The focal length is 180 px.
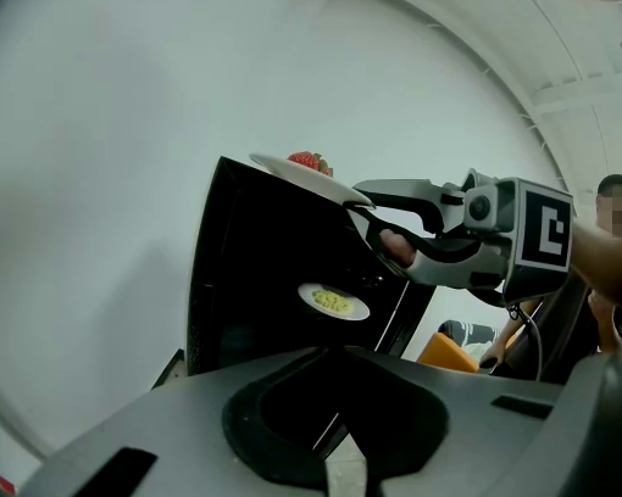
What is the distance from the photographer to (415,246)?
4.67 inches

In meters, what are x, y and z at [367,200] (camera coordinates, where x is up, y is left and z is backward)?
(0.044, -0.051, -0.159)

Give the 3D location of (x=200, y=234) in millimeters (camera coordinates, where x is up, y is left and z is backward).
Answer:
(12, 88, -137)

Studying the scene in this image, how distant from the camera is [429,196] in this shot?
142mm

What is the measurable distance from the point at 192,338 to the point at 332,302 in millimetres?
246

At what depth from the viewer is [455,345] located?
3.635ft

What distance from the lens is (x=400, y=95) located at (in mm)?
798

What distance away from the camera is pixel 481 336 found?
1.297 meters

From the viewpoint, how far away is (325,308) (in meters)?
0.305

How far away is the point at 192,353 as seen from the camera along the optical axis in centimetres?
15.8

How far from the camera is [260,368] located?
2.94 inches

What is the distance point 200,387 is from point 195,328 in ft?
0.402

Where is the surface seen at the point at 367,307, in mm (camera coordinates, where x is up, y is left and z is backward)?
(-126, -120, -367)

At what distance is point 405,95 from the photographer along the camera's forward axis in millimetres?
800

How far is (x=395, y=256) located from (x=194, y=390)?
0.444ft
